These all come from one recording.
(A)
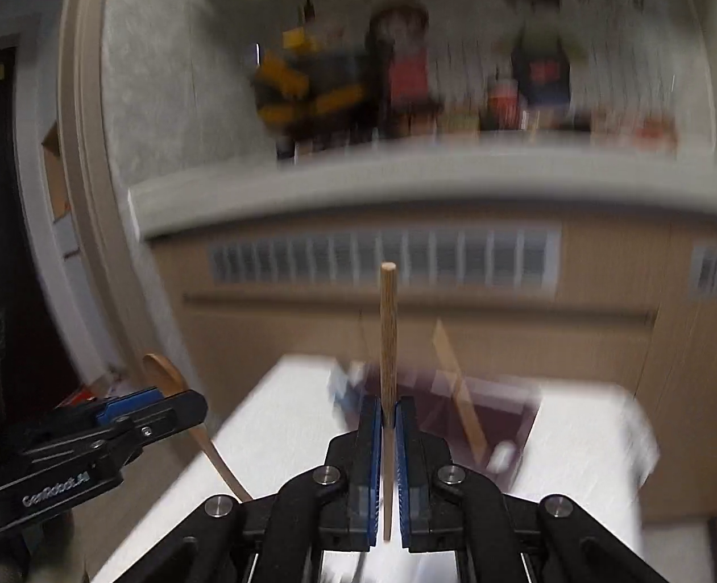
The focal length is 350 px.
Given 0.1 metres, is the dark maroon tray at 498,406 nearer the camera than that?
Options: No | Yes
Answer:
No
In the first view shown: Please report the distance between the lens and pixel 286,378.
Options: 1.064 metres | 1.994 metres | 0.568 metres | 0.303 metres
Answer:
0.568 metres
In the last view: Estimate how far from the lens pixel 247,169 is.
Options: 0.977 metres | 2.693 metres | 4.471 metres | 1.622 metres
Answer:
0.977 metres
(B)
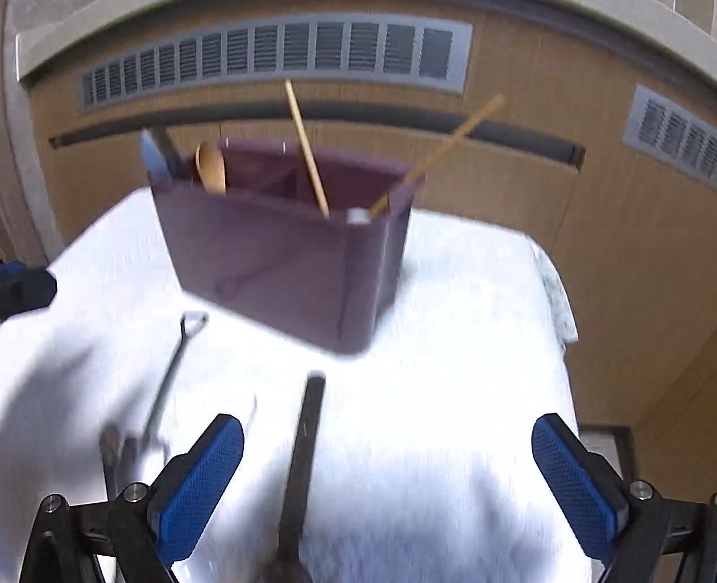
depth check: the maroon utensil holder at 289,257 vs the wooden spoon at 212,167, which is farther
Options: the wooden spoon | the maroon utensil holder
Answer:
the wooden spoon
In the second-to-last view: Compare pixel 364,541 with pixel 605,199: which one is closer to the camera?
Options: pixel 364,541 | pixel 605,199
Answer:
pixel 364,541
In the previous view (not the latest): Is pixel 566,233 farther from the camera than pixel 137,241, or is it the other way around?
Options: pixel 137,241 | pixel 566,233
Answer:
pixel 137,241
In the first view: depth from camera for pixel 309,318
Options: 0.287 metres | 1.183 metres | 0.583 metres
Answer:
0.583 metres
